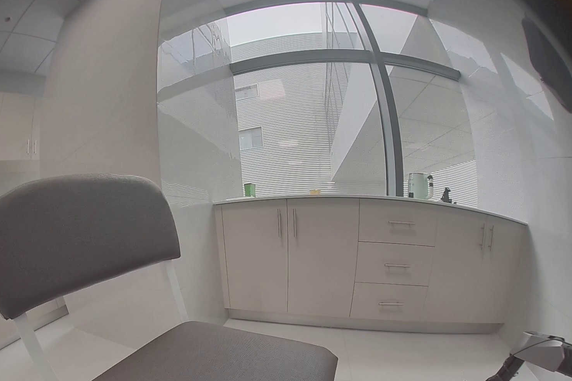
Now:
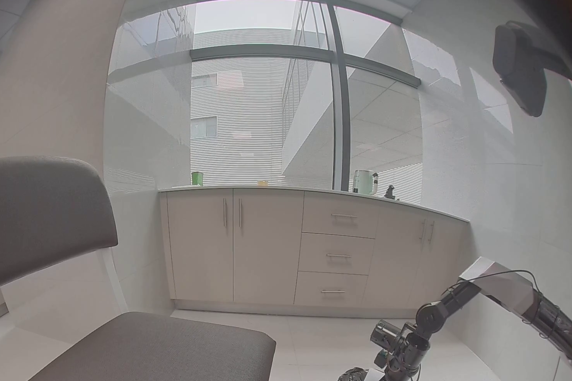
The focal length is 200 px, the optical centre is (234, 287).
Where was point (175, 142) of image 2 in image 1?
[225, 155]
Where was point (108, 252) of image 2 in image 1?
[170, 264]
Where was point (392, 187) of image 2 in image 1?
[448, 189]
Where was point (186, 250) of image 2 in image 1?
[240, 261]
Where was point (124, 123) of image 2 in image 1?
[176, 140]
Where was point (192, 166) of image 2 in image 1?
[243, 178]
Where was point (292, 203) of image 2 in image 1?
[347, 211]
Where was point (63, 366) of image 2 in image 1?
[125, 371]
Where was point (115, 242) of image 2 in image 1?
[178, 255]
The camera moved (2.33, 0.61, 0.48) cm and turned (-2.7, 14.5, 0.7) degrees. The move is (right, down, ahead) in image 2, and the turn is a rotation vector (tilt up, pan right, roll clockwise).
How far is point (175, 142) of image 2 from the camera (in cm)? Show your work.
In image 1: (225, 155)
Lens distortion: too large to triangulate
Depth by eye: about 107.0 cm
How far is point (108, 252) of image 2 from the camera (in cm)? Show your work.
In image 1: (170, 264)
Lens distortion: too large to triangulate
Depth by eye: about 41.9 cm
